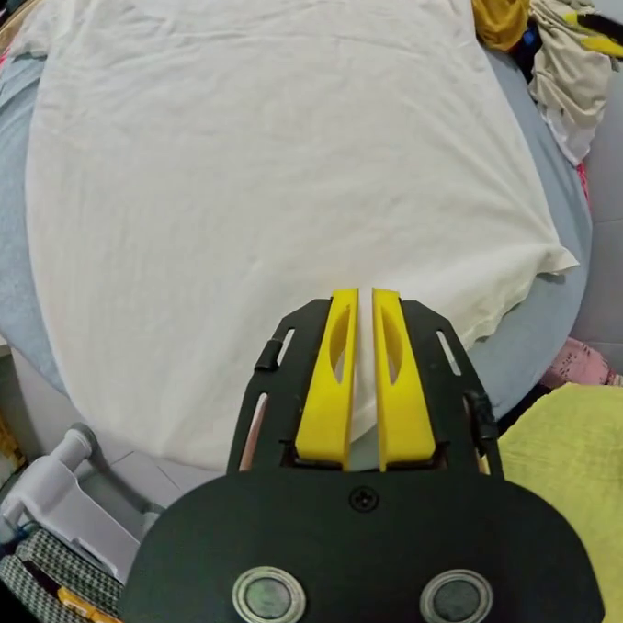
point <339, 120> to point <232, 236> dist (cm):
19.3
point <446, 220> to point <267, 140> dist (cm):
25.2
point <328, 137> to point <298, 241> dist (cm):
13.5
camera range to point <267, 140> (cm):
24.4
farther from viewpoint point <232, 236> vs point <446, 220>:
point <446, 220>
lens-to-point <328, 137> distance (cm):
26.2
